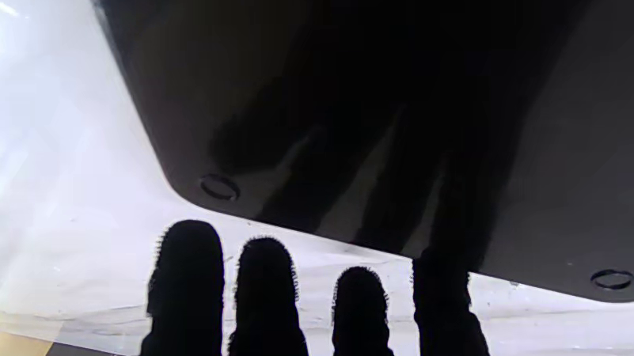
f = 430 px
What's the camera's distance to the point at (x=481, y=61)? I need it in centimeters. 7.3 centimeters
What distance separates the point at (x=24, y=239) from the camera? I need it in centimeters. 28.1 centimeters
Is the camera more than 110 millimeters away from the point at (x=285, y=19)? no
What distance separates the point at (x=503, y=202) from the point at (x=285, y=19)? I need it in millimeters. 67 millimeters
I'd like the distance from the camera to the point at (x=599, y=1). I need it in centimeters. 6.0 centimeters
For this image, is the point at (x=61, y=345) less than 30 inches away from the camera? yes
